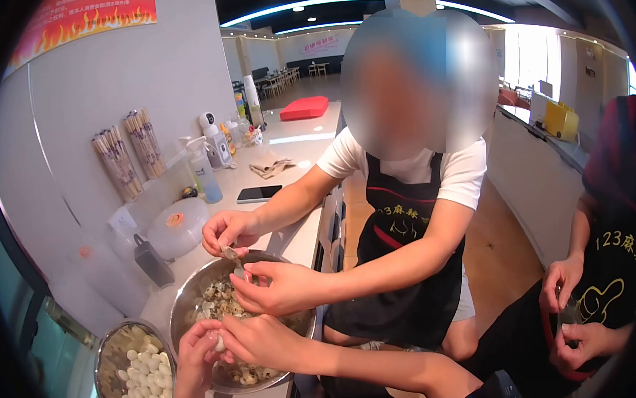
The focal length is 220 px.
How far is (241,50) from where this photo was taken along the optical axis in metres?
6.58

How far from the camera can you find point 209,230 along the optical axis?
0.32 meters

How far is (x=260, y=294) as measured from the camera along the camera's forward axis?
0.842 ft

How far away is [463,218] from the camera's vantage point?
35.8 cm

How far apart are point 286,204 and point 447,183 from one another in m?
0.37

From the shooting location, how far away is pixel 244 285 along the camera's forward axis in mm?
273

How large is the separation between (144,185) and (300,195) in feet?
1.82

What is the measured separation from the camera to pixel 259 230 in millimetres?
404

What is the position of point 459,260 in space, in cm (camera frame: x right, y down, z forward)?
(47.8, 21.0, 62.3)

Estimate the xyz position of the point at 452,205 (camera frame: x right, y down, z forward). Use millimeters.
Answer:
(266, 14, 381)

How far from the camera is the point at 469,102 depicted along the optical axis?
4.876ft

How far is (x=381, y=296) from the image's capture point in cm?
66.0

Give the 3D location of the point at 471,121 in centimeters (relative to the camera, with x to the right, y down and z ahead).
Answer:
(135.2, -68.4, 153.0)

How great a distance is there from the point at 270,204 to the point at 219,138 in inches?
25.14

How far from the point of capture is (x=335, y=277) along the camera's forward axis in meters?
0.29

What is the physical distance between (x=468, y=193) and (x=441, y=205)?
0.06 meters

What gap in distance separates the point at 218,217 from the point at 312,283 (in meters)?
0.20

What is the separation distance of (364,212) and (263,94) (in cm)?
618.3
